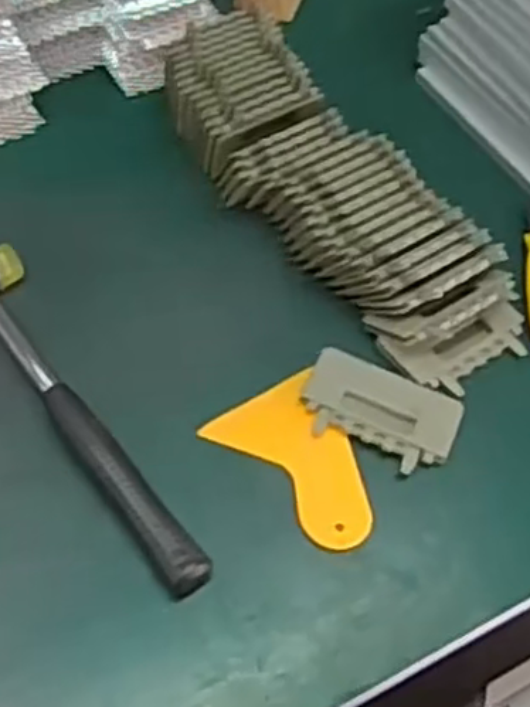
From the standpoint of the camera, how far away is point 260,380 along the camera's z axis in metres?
0.548

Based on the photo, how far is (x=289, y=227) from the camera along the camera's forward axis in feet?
1.930

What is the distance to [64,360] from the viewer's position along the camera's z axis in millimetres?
552

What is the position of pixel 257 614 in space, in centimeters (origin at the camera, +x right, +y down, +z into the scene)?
(-0.4, 12.9, 45.8)

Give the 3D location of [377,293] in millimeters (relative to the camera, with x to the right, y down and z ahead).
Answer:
(64, -34, 551)

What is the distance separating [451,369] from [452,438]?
4.8cm

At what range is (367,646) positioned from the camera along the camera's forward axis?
46.9 cm

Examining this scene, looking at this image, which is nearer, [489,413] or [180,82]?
[489,413]

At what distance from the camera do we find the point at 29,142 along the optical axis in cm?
63.5

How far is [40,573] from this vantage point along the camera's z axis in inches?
18.36

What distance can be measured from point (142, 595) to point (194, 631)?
33 mm

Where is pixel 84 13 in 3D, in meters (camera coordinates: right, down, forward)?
(-0.126, -0.235, 0.643)

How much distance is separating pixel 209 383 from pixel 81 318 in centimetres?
9.2

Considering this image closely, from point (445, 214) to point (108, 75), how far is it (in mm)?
270

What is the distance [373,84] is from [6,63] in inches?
10.92

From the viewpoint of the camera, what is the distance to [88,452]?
1.595 feet

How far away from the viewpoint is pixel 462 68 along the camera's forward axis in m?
0.669

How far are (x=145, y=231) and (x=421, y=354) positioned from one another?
0.640ft

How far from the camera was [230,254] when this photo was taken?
0.607m
